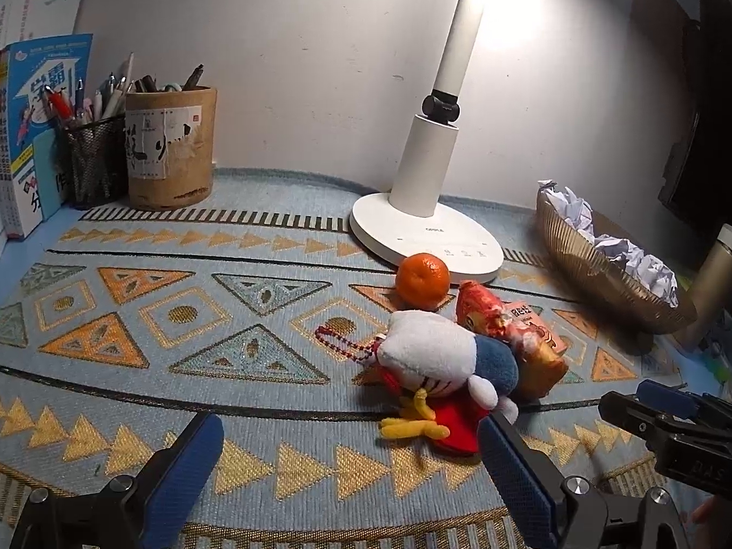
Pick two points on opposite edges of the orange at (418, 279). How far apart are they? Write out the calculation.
Actual size ≈ 3.7 cm
Edge pixels: (396, 274), (448, 287)
Size in the image = √((448 - 396)² + (287 - 274)²) = 54 px
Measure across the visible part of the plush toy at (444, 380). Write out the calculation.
Actual size ≈ 5.9 cm
Edge pixels: (432, 440), (457, 324)
Size in the image = √((457 - 432)² + (440 - 324)²) = 119 px
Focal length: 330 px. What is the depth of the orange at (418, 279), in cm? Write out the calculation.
Depth = focal length · actual size / size in the image = 330 · 3.7 / 54 = 22.6 cm
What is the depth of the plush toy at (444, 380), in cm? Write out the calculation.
Depth = focal length · actual size / size in the image = 330 · 5.9 / 119 = 16.4 cm
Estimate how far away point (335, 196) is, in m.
0.362
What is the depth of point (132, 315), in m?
0.180
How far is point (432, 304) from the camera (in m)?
0.226
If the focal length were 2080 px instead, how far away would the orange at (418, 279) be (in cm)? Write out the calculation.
Depth = focal length · actual size / size in the image = 2080 · 3.7 / 54 = 142.5 cm
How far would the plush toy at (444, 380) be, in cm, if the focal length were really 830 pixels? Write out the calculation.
Depth = focal length · actual size / size in the image = 830 · 5.9 / 119 = 41.2 cm
